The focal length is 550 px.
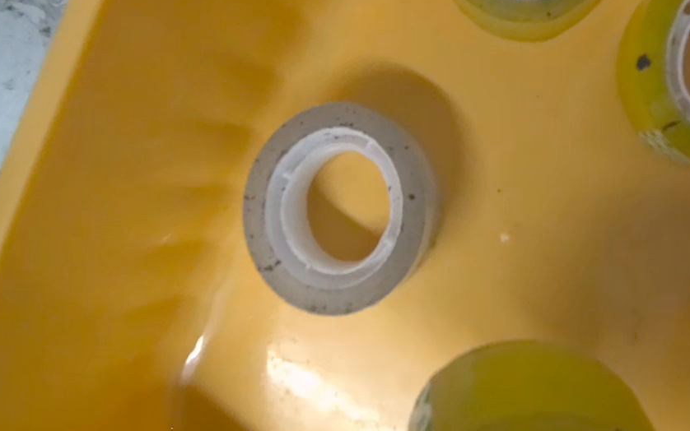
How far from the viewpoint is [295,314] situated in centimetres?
15.8

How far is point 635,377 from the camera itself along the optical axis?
0.430ft

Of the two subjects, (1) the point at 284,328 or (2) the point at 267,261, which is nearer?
(2) the point at 267,261

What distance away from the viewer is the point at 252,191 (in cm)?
14.0

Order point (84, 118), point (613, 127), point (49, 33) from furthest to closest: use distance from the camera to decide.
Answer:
1. point (49, 33)
2. point (613, 127)
3. point (84, 118)

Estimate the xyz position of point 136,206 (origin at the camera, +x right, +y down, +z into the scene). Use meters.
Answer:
(-0.043, -0.002, 0.128)

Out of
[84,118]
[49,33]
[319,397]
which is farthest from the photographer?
[49,33]

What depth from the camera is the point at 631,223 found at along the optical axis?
0.128 m

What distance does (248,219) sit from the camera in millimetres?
141

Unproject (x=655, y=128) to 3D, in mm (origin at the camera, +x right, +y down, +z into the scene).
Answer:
(69, -18, 112)

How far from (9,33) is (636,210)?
19.0 cm

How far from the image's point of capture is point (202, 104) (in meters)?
0.129

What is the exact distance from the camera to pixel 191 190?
0.466 ft

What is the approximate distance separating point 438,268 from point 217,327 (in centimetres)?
6.4

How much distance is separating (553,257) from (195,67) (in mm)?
93

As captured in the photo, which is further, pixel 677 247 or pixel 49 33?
pixel 49 33

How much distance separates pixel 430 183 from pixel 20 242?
3.16 inches

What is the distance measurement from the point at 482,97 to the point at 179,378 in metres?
0.110

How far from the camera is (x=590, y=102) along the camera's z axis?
0.128 m

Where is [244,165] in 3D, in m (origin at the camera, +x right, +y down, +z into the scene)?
(-0.025, -0.013, 0.152)

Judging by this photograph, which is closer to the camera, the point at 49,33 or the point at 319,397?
the point at 319,397

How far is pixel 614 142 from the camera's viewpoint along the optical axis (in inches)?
5.02
